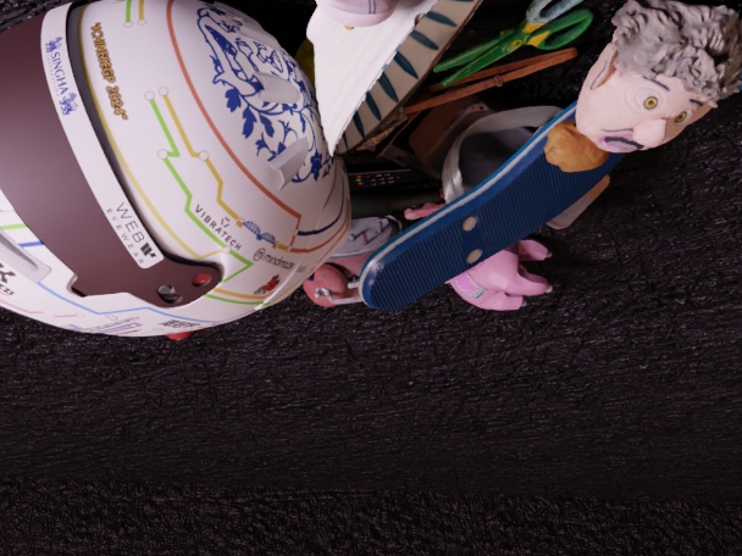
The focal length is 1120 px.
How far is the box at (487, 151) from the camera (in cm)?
101.2
